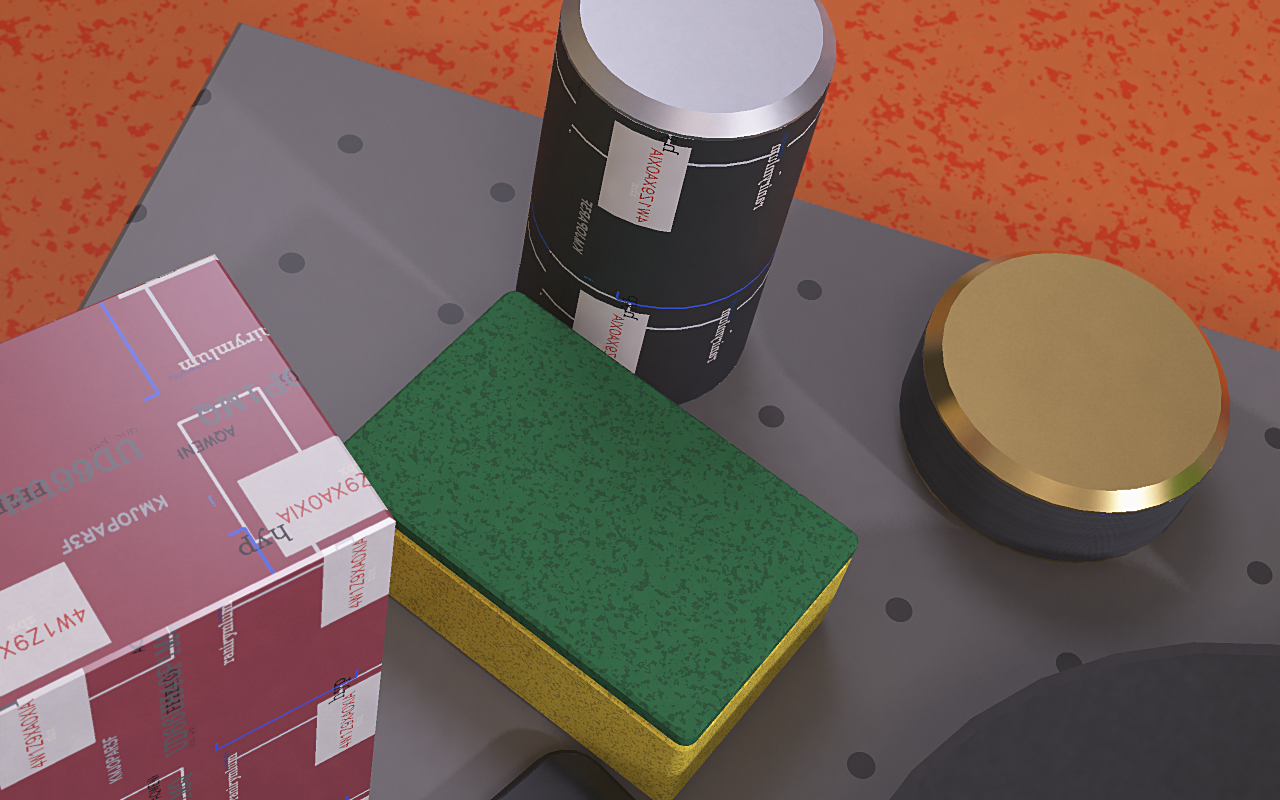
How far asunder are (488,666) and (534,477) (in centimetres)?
5.0

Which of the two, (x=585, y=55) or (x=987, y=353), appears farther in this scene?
(x=987, y=353)

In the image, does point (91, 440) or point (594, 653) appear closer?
point (91, 440)

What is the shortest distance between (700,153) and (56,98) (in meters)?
0.994

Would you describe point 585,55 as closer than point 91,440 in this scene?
No

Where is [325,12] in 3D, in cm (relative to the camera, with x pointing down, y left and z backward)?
(-26.8, 21.8, -146.1)

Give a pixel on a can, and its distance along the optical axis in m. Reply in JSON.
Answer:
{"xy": [1063, 406], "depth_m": 0.557}

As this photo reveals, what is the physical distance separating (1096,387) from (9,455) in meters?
0.304

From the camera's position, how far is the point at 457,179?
2.018 feet

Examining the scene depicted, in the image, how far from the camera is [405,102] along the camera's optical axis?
24.74 inches

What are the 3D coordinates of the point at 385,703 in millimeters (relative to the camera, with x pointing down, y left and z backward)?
(75, 63, -520)

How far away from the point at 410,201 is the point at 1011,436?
18.5cm

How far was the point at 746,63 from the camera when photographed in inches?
19.27

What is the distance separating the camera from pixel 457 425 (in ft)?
1.706

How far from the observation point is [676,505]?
516 mm

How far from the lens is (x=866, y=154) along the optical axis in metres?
1.461

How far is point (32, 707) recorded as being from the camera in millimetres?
343

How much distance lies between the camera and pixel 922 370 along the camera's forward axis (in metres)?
0.565
